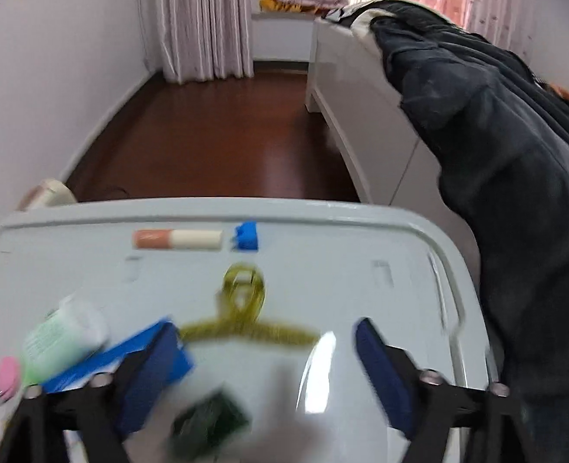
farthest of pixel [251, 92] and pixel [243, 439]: pixel [251, 92]
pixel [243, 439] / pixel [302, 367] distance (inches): 2.6
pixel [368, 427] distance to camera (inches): 5.6
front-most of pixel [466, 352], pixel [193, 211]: pixel [466, 352]
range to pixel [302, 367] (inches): 6.7
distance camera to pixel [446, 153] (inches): 10.7
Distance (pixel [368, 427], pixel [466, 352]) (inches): 4.2
